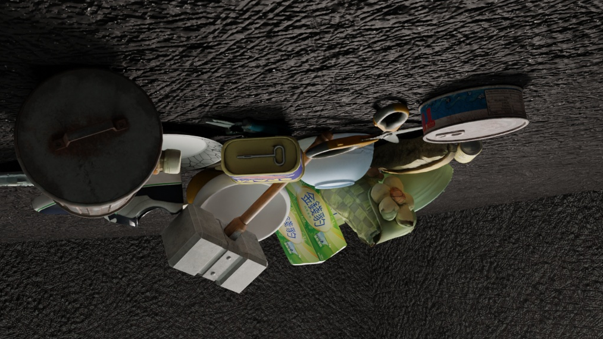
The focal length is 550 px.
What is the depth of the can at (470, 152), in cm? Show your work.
Edge pixels: (456, 151), (481, 151)
Physical size ≈ 4.7 cm
Size in pixels = 481 - 456 = 25 px
Distance = focal length × physical size / size in pixels = 550 × 4.7 / 25 = 103.4 cm
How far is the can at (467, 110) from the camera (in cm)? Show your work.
Edge pixels: (421, 120), (524, 107)
Physical size ≈ 13.9 cm
Size in pixels = √((524 - 421)² + (120 - 107)²) = 104 px
Distance = focal length × physical size / size in pixels = 550 × 13.9 / 104 = 73.5 cm
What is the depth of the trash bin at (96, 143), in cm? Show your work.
Edge pixels: (13, 140), (162, 140)
Physical size ≈ 15.7 cm
Size in pixels = 162 - 13 = 149 px
Distance = focal length × physical size / size in pixels = 550 × 15.7 / 149 = 58.0 cm
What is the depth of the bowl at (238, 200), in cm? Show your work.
Edge pixels: (203, 186), (285, 220)
Physical size ≈ 15.8 cm
Size in pixels = √((285 - 203)² + (220 - 186)²) = 89 px
Distance = focal length × physical size / size in pixels = 550 × 15.8 / 89 = 97.6 cm
